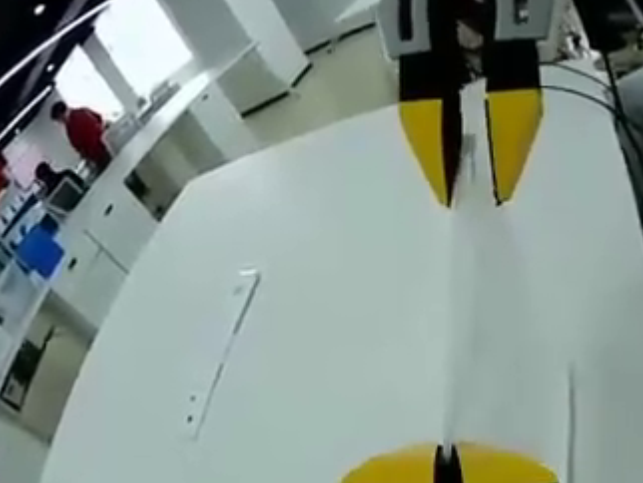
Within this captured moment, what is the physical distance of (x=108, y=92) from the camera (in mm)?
5487

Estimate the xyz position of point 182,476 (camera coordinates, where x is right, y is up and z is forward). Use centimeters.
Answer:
(-21.9, -32.1, 51.3)

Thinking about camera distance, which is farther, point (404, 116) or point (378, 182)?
point (378, 182)

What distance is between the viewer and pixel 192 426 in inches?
22.38

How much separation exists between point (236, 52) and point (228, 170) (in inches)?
124.45

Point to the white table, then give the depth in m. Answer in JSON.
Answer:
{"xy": [290, 366], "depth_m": 0.534}

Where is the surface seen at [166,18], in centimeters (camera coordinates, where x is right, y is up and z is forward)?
(-212.2, 269.2, 454.2)

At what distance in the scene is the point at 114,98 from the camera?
5541 millimetres

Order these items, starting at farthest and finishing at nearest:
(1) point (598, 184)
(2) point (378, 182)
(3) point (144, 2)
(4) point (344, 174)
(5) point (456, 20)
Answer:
1. (3) point (144, 2)
2. (4) point (344, 174)
3. (2) point (378, 182)
4. (1) point (598, 184)
5. (5) point (456, 20)

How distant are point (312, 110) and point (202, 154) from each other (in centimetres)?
98.6

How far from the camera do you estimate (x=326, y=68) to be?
4.217 m

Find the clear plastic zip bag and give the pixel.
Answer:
(458, 336)

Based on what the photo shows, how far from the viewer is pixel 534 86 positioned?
0.487 ft

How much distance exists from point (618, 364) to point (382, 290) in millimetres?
300

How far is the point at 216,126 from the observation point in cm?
316.4

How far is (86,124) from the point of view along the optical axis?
3777 millimetres

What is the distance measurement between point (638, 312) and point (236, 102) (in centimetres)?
457.3

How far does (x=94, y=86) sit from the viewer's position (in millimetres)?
5349

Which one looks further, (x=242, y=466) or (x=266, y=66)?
(x=266, y=66)
